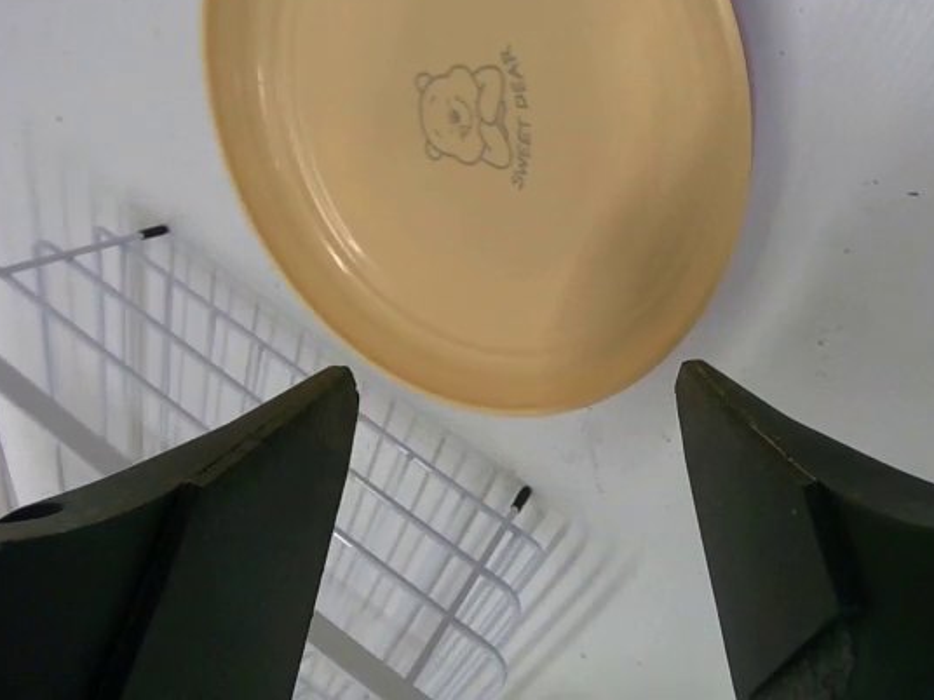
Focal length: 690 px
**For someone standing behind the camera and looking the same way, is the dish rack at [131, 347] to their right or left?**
left

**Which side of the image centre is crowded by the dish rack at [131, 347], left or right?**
left

